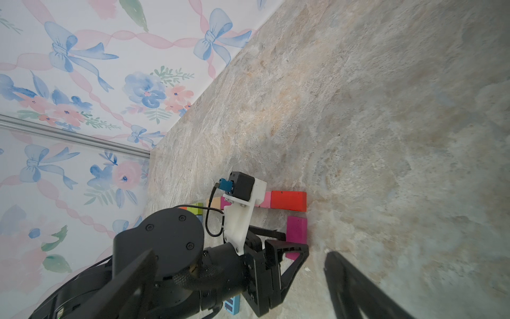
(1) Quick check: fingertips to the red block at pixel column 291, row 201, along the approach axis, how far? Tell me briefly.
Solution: Around 18 cm forward.
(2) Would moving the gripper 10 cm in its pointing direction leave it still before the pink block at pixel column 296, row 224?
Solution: Yes
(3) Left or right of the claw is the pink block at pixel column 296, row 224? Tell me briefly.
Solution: right
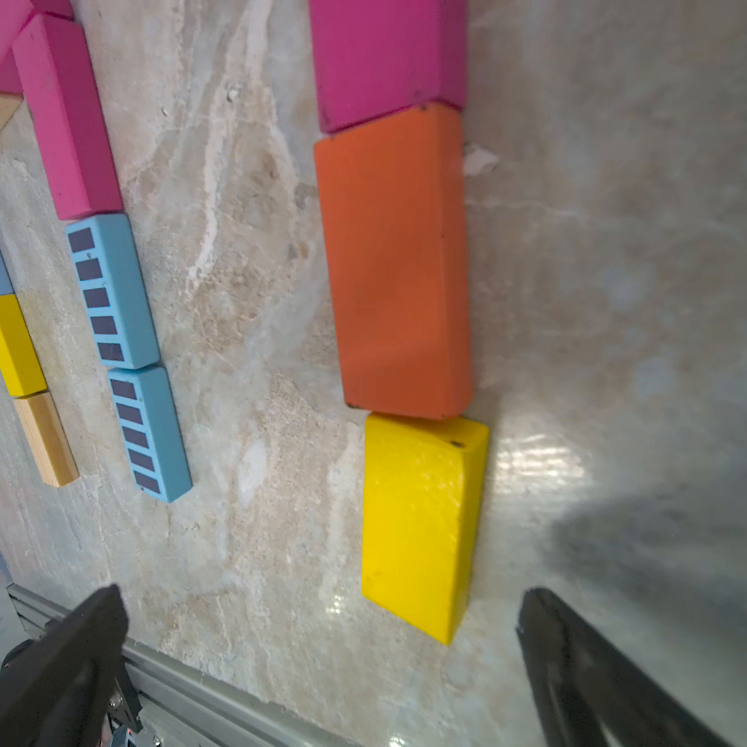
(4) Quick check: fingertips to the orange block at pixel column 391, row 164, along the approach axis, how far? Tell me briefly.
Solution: Around 3 cm forward.
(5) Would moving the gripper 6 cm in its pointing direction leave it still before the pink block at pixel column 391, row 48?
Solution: No
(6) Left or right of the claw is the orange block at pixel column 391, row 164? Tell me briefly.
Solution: right
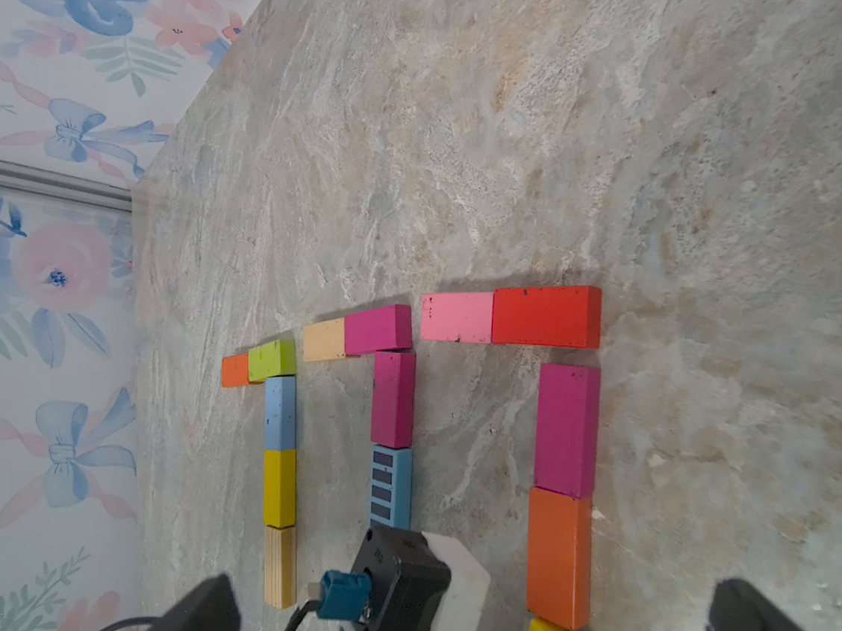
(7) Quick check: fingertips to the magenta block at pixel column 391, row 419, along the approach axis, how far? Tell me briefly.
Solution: Around 22 cm forward.
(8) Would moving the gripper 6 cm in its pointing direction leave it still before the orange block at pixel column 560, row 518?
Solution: Yes
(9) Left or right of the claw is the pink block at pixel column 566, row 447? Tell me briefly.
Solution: right
